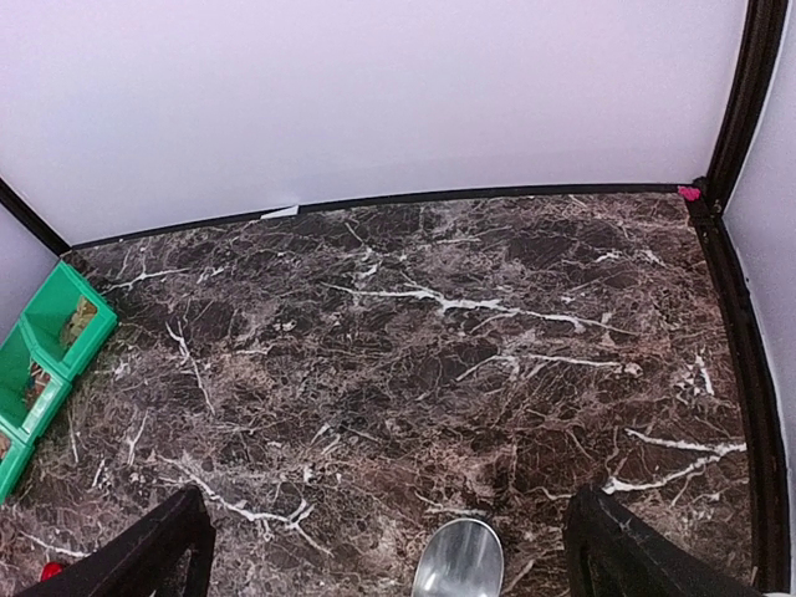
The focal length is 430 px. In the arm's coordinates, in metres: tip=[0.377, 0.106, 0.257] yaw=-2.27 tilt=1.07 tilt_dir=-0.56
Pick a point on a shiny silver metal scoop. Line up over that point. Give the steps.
Shiny silver metal scoop: at (460, 565)
Where the gripper would land: (461, 541)
Offset right in the image: about -0.001 m
Offset up in the image: about -0.017 m
Image right, in the arm's axes = (cos(yaw), sin(yaw)) = (cos(-2.27), sin(-2.27)) = (-0.644, -0.765)
Image up, in the arm's axes = (-sin(yaw), cos(yaw)) = (0.765, -0.644)
Move = offset right * image right + offset up * image up = -0.001 * (-0.644, -0.765) + (-0.017) * (0.765, -0.644) = (-0.012, 0.012) m
New position = tip + move = (0.377, 0.106) + (-0.012, 0.012) = (0.365, 0.118) m
Distance to move = sqrt((-0.012)^2 + 0.012^2) = 0.017 m
Lined up to begin with (within 0.02 m)? 0.017 < 0.02, so yes
